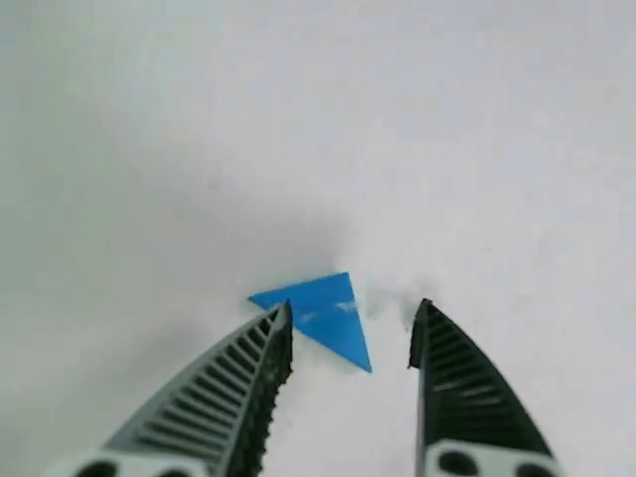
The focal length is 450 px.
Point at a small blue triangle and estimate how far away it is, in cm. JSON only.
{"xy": [323, 311], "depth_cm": 14.3}
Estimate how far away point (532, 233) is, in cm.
16.4
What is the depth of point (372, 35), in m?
0.162
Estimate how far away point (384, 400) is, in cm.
15.1
